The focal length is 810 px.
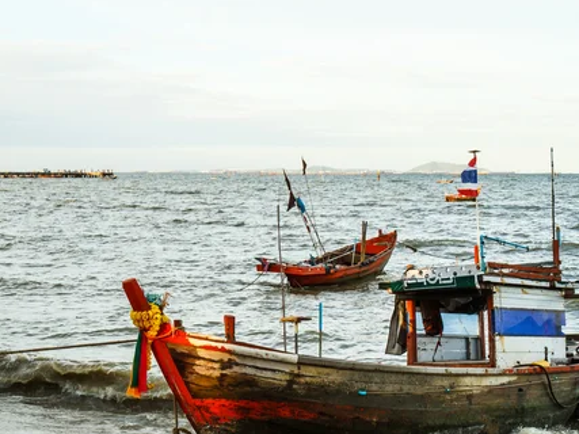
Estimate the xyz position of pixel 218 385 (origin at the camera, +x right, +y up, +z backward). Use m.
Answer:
(-0.79, -1.88, -8.94)

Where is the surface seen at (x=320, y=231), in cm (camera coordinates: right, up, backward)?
(214, -99, -5592)

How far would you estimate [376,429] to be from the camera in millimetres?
9969

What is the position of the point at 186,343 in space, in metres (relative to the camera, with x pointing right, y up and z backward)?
(-1.11, -1.36, -8.63)

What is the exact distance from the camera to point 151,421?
483 inches

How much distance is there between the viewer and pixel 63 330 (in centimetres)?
1907

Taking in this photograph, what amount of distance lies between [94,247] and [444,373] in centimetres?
3249

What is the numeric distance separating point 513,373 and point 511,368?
0.19m

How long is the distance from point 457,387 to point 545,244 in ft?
117

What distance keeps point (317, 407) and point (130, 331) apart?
33.6ft

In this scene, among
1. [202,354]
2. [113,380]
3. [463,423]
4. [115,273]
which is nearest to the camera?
[202,354]

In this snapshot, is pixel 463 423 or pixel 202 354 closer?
pixel 202 354

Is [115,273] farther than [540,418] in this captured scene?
Yes

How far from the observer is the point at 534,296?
11.9 metres

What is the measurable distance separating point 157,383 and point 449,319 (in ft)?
17.5

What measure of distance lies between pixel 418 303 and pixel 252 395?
12.2ft

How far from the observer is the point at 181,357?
873 centimetres

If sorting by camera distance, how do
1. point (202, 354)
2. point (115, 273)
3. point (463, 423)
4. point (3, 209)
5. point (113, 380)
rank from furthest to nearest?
point (3, 209), point (115, 273), point (113, 380), point (463, 423), point (202, 354)

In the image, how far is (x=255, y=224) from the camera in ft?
193

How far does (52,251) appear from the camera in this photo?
38178 millimetres

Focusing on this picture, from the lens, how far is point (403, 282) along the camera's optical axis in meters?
11.5

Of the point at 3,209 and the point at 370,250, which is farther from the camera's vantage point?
the point at 3,209

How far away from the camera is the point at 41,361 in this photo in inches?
584
